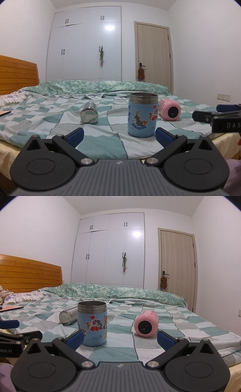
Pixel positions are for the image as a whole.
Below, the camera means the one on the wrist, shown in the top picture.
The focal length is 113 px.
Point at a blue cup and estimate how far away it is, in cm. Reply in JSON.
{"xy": [142, 116], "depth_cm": 27.1}
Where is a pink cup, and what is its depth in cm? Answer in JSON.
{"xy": [171, 109], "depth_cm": 39.7}
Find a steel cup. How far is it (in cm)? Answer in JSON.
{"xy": [89, 115], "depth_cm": 38.2}
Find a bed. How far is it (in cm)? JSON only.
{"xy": [45, 120], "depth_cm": 34.2}
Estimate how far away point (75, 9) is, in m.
1.955
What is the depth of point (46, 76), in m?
2.144
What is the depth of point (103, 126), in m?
0.361
